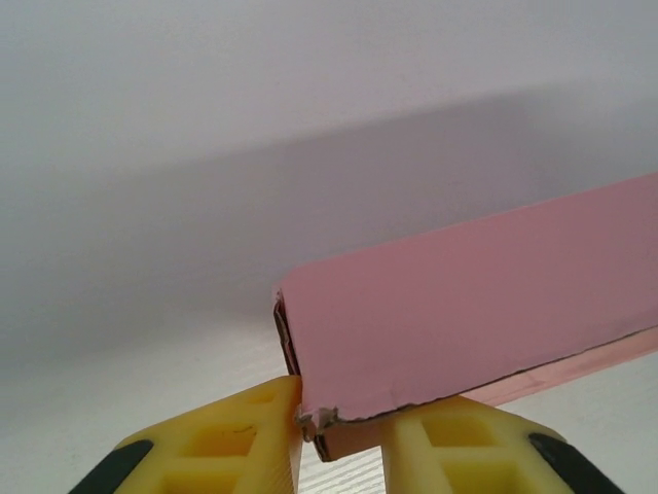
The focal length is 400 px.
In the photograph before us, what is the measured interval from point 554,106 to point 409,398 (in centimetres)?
22.1

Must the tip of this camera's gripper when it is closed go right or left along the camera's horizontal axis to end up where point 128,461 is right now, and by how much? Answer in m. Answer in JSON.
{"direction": "left", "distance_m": 0.032}

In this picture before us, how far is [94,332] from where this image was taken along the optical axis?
177 mm

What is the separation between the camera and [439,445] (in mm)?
72

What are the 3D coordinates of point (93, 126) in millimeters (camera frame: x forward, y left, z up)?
(187, 109, 57)

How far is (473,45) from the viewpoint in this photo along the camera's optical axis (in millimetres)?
225

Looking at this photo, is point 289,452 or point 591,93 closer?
point 289,452

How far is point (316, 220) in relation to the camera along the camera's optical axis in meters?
0.20

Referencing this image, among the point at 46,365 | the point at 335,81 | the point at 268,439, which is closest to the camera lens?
the point at 268,439

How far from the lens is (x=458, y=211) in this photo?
211 millimetres

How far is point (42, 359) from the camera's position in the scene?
0.17 meters

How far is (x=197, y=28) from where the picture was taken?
201 millimetres

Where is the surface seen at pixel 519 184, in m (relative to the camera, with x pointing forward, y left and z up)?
(0.219, -0.106, 0.034)

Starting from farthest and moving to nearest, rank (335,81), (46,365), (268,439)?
(335,81), (46,365), (268,439)

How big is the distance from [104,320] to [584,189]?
0.843 feet

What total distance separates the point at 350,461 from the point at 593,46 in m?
0.27

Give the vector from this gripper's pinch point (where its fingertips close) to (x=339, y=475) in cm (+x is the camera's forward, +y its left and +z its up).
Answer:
(9.2, -0.5, -7.1)

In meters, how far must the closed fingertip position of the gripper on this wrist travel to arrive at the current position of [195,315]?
0.11

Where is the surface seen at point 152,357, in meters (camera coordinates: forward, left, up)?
(0.179, 0.077, -0.049)

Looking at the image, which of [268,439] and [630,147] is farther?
[630,147]

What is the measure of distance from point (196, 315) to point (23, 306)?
7.4 cm

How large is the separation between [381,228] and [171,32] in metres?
0.14

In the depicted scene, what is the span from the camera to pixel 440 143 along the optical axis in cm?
21.4

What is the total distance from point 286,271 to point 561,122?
178mm

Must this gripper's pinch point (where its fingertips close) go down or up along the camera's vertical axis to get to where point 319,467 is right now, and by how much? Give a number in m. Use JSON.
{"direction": "down", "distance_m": 0.066}

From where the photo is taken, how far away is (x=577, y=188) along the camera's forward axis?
224 millimetres

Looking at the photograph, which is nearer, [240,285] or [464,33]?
[240,285]
